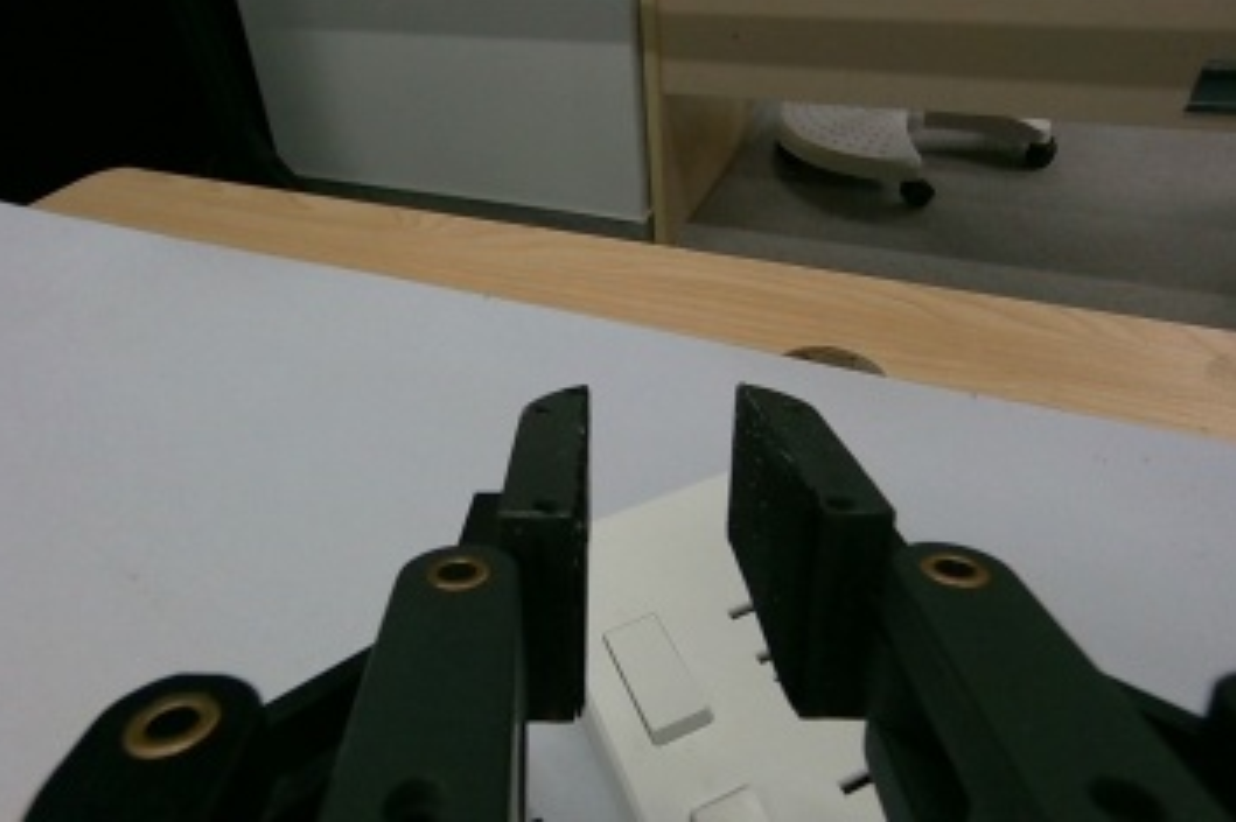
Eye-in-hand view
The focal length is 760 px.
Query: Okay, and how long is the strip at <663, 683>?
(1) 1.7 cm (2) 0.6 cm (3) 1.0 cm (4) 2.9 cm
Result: 4
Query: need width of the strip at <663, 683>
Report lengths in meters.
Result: 0.014 m
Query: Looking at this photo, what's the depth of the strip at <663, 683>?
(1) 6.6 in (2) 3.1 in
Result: 1
